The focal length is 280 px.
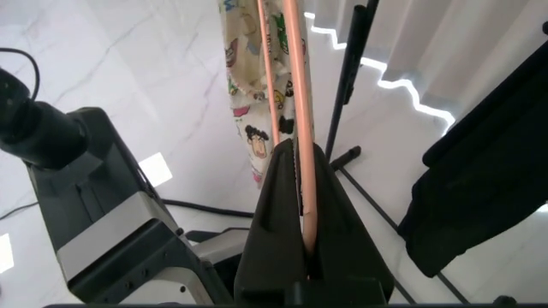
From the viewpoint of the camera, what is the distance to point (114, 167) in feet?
1.390

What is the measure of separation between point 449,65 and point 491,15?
228mm

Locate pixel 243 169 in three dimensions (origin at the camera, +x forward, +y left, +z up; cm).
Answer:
(119.0, 12.3, -7.1)

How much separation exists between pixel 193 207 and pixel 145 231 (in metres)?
0.748

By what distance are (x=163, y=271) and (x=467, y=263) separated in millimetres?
1080

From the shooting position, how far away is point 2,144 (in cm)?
36.2

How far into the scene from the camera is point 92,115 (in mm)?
463

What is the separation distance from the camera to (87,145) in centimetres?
43.1

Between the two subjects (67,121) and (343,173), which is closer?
(67,121)

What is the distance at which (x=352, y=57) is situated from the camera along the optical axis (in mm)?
664

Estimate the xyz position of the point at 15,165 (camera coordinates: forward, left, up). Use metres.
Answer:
(1.194, 1.134, -0.055)

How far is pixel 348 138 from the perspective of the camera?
126.8cm

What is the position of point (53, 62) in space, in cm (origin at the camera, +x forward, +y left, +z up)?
(145.7, 117.8, 49.2)

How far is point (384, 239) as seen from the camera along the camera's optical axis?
3.399 feet

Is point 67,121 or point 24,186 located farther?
point 24,186

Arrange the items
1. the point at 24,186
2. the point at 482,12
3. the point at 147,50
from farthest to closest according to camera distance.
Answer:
the point at 147,50, the point at 24,186, the point at 482,12

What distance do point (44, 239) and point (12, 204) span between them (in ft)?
0.785

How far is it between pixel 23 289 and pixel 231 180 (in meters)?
0.825

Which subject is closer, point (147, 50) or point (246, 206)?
point (246, 206)

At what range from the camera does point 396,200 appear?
1.107 meters

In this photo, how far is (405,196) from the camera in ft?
3.659

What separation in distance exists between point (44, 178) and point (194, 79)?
3.529 feet

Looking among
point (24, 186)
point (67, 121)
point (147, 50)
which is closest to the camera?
point (67, 121)
